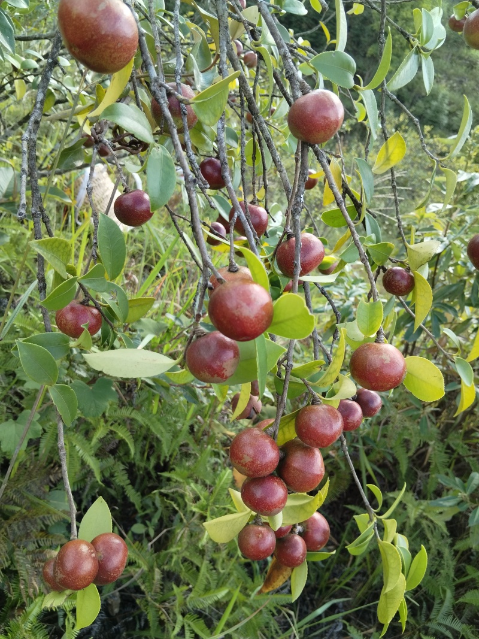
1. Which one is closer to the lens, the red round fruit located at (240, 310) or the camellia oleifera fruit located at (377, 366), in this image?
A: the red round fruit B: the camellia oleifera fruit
A
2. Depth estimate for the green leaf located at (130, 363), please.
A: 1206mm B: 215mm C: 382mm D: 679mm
C
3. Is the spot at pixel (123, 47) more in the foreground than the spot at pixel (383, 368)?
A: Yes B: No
A
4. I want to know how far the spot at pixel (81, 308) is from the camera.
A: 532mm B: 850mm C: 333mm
A
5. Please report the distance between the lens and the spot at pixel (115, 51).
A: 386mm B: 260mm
A
